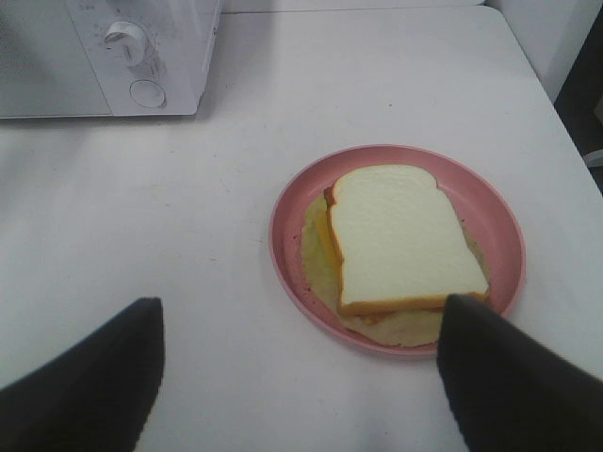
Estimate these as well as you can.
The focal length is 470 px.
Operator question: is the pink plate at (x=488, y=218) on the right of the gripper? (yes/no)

Yes

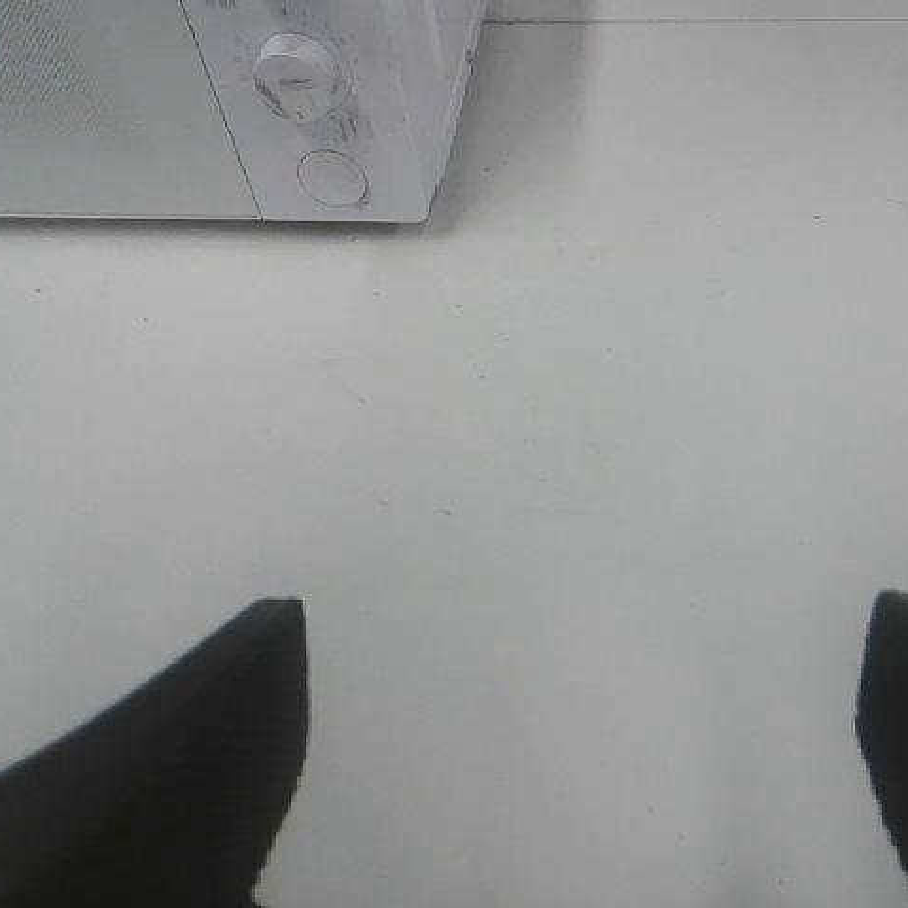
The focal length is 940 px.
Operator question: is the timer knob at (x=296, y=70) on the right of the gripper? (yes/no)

No

